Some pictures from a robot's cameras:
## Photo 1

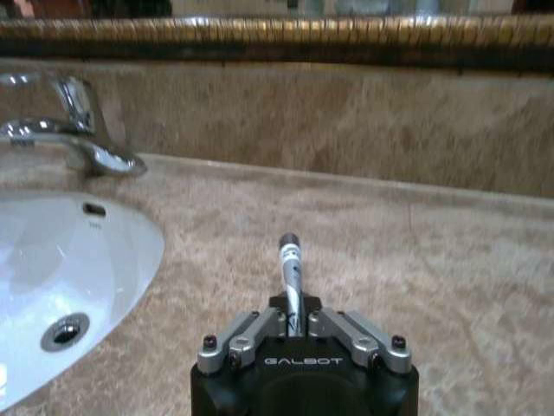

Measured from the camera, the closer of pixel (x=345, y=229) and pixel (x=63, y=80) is pixel (x=345, y=229).
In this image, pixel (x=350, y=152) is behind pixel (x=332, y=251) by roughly 13.2 cm.
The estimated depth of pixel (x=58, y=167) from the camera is 49.6 cm.
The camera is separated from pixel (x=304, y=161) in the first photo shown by 46.7 cm.
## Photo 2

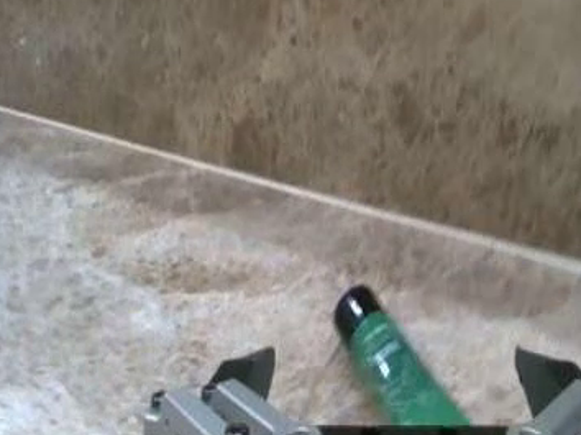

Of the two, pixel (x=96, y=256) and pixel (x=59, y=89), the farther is pixel (x=59, y=89).
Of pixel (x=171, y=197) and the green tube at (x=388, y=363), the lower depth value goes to the green tube at (x=388, y=363).
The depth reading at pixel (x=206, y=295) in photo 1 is 26.2 cm.
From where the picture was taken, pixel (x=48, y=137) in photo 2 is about 50.0 cm away.
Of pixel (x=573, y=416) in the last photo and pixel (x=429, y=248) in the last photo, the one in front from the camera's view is pixel (x=573, y=416) in the last photo.
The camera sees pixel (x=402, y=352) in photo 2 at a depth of 23.8 cm.
